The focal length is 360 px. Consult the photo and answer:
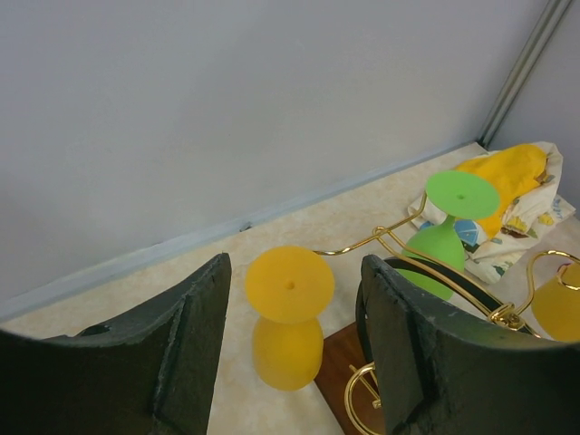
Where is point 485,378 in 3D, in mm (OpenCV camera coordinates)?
(29, 24, 53)

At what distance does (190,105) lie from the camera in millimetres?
466

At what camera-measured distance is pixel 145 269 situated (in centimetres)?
58.8

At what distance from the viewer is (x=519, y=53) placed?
736 millimetres

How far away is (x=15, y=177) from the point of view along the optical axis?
421 millimetres

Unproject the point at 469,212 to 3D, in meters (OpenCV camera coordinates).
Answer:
(0.179, -0.006, 0.359)

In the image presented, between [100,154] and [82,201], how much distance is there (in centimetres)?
8.2

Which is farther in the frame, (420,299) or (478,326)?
(420,299)

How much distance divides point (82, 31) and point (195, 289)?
0.372 metres

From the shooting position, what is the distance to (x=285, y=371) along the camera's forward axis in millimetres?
355

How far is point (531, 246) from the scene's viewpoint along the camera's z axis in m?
0.620

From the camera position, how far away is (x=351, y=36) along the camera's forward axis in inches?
20.12

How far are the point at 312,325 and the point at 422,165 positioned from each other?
22.18 inches

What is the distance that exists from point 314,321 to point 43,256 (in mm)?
425

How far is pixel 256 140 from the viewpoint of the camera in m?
0.565

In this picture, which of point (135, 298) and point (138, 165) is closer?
point (138, 165)

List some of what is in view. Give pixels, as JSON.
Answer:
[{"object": "hanging orange glass", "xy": [288, 313]}]
